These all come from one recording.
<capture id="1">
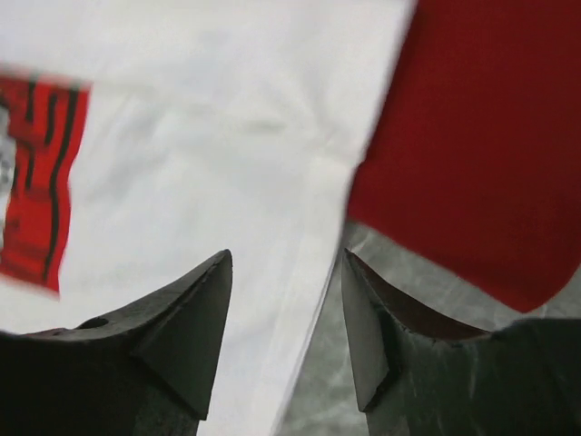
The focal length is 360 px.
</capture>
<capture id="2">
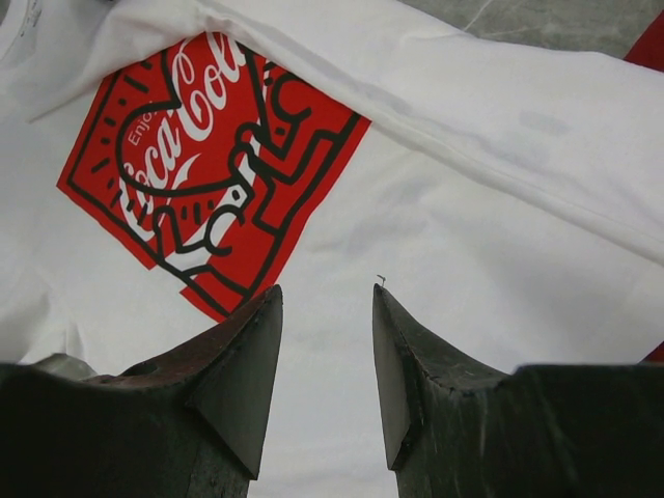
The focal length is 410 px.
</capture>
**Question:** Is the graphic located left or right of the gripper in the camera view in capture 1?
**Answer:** left

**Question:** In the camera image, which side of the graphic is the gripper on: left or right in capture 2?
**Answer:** right

